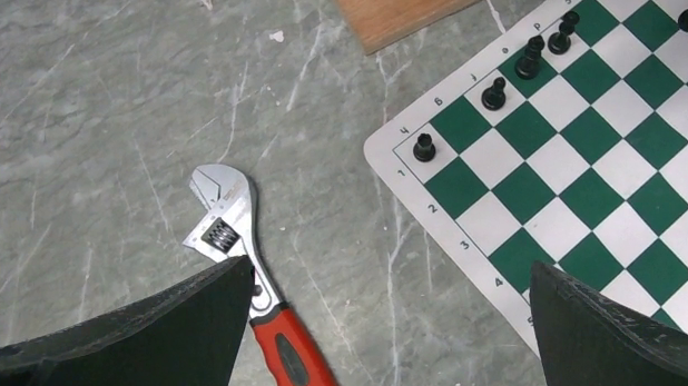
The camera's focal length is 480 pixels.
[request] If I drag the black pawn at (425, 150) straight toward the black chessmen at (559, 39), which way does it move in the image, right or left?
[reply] right
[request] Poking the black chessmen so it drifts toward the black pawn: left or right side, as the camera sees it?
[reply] right
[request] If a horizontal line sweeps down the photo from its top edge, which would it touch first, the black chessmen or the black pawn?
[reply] the black chessmen
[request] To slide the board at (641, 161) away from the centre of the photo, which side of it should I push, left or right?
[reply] left
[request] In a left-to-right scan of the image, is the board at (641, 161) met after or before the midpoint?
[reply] after
